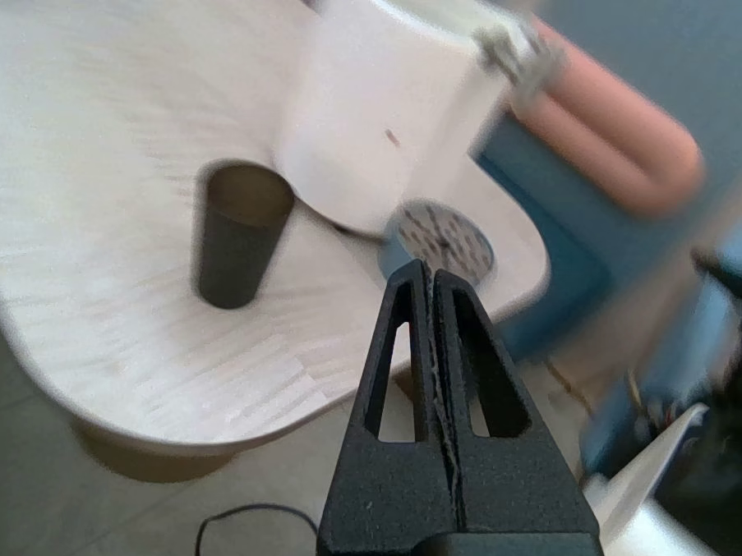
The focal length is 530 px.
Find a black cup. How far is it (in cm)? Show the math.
Location: (233, 261)
Endpoints: (201, 297), (257, 164)
Span in pixels = sqrt((257 - 201)**2 + (297 - 164)**2) = 144 px
Actual span ~ 12.9 cm
Distance = focal length * actual span / span in pixels = 530 * 12.9 / 144 = 47.5 cm
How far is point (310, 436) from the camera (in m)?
1.286
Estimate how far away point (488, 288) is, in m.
0.654
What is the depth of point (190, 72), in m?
0.734
